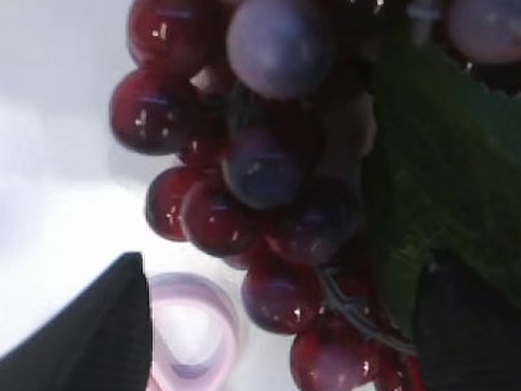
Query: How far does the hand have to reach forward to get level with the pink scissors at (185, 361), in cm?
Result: 3.3 centimetres
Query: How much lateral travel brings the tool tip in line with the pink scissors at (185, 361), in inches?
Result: left by 1.0 inches
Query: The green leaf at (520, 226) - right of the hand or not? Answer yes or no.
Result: yes
